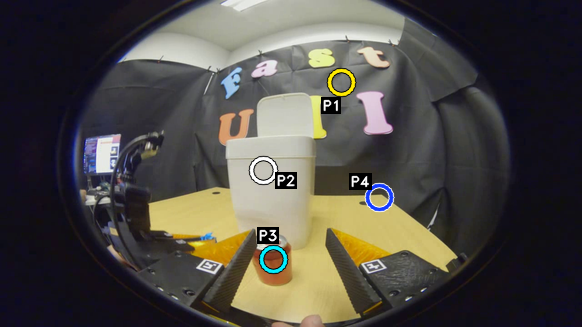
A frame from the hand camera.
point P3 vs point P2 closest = point P3
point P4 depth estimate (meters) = 0.657
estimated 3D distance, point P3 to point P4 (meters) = 0.691
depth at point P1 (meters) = 0.718
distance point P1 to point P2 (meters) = 0.827
